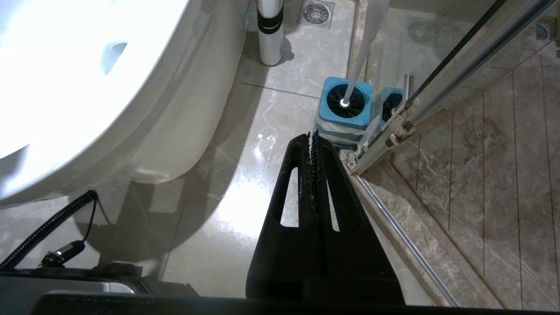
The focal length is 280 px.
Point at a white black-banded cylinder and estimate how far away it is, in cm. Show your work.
Location: (271, 55)
Edges: (258, 32), (282, 32)
Apparent span = 282 - 258 = 24 px
Real span ~ 5.8 cm
Depth = focal length * real span / apparent span = 280 * 5.8 / 24 = 67.7 cm
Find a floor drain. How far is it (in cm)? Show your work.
Location: (421, 29)
Edges: (408, 31), (434, 33)
Apparent span = sqrt((434 - 408)**2 + (33 - 31)**2) = 26 px
Real span ~ 7.9 cm
Depth = focal length * real span / apparent span = 280 * 7.9 / 26 = 85.1 cm
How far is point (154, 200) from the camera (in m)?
0.674
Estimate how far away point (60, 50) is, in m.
0.487
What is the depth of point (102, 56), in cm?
53.2
